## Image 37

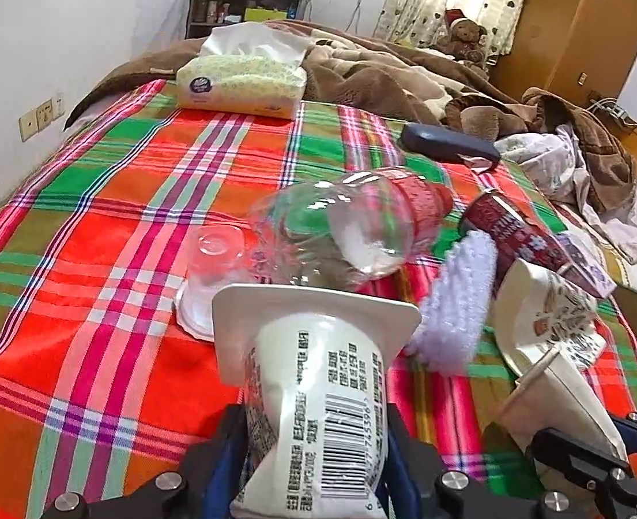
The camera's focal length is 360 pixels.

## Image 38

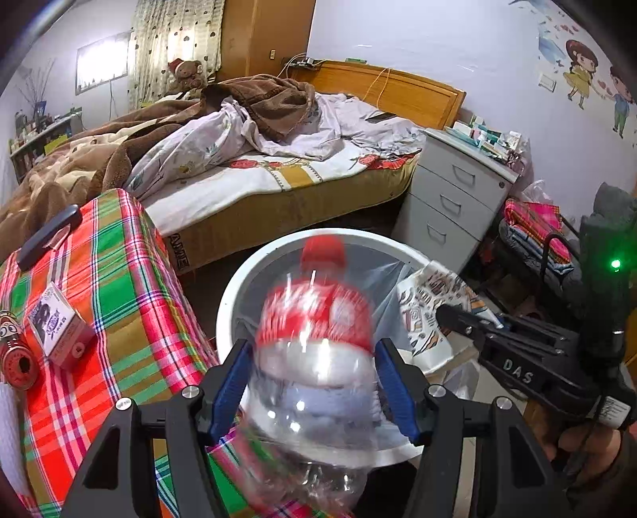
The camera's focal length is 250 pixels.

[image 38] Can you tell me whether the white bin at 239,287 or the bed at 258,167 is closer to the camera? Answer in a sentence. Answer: The white bin is nearer the lens.
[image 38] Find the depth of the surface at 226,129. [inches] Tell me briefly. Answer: About 23.2 inches.
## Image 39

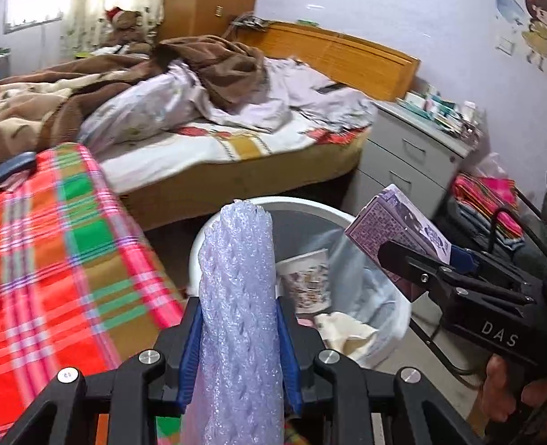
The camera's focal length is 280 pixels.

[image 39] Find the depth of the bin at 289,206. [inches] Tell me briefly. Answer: Around 14.3 inches.
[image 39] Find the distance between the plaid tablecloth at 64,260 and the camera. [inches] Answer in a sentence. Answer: The plaid tablecloth at 64,260 sits about 8.5 inches away.
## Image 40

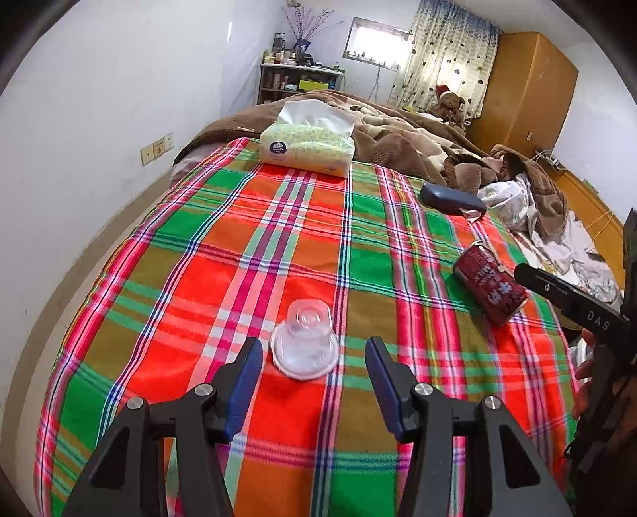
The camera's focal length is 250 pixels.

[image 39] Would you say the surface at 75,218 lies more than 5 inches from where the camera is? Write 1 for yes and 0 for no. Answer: 1
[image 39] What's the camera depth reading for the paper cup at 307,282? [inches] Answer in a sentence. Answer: The depth is 13.7 inches.
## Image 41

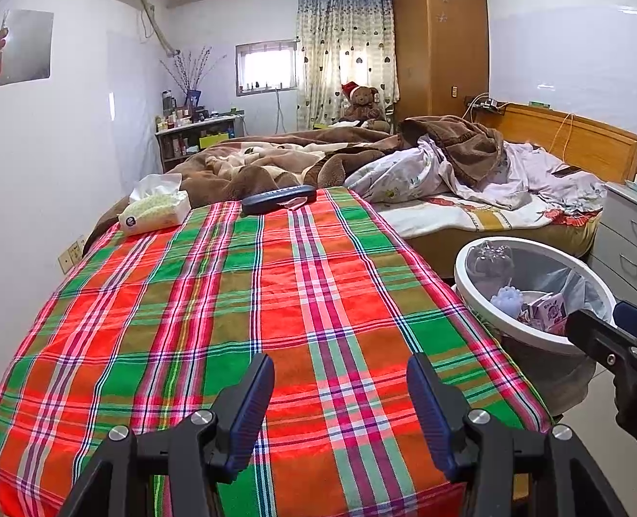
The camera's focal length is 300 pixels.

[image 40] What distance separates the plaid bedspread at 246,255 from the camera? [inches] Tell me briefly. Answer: 8.0 inches.
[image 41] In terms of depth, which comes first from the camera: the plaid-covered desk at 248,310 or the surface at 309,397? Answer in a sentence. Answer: It looks like the surface at 309,397 is nearer.
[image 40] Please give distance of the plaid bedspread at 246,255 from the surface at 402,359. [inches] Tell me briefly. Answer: Somewhere around 6.0 inches.
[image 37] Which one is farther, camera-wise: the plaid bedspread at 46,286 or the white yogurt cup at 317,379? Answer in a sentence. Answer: The plaid bedspread is more distant.
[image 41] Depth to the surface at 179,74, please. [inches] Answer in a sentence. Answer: It's roughly 84.4 inches from the lens.
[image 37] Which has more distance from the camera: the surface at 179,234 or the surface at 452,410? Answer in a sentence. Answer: It would be the surface at 179,234.
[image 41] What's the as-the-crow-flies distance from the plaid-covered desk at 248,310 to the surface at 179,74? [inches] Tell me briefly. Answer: Roughly 111.3 inches.
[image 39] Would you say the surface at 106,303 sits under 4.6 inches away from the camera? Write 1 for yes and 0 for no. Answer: 0
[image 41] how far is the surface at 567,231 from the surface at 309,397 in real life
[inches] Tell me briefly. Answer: Roughly 41.5 inches.
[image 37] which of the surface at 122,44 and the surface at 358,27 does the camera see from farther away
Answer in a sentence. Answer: It would be the surface at 358,27.
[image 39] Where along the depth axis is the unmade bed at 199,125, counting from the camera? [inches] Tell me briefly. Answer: Estimated at 32.0 inches.
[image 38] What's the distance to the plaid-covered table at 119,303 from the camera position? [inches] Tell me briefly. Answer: About 6.9 inches.
